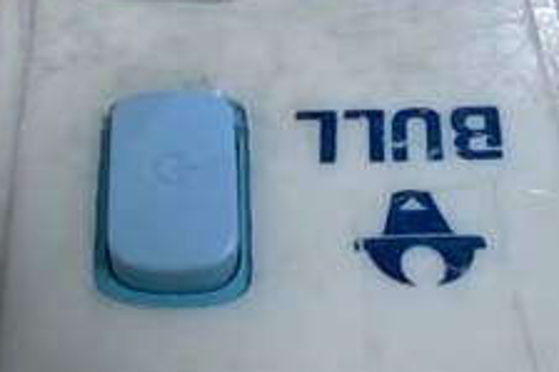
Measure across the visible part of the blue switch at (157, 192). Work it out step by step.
True size ≈ 1.1 cm
Edge pixels: (106, 192), (238, 192)
Size in pixels = 238 - 106 = 132 px
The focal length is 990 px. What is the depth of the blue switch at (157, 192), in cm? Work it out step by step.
Depth = focal length · true size / size in pixels = 990 · 1.1 / 132 = 8.2 cm
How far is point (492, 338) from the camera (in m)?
0.077
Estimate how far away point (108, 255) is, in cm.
8.2
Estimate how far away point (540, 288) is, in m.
0.080
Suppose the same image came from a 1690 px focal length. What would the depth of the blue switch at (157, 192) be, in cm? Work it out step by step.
Depth = focal length · true size / size in pixels = 1690 · 1.1 / 132 = 14.1 cm
